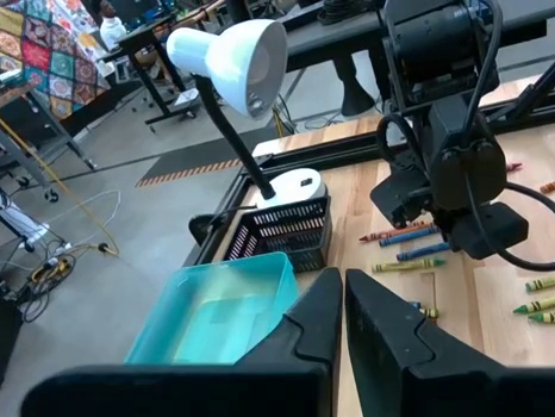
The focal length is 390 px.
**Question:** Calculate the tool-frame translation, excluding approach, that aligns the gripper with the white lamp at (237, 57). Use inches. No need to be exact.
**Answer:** left 4, up 3

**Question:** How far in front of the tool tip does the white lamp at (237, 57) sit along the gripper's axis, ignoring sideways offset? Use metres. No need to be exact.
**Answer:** 0.41

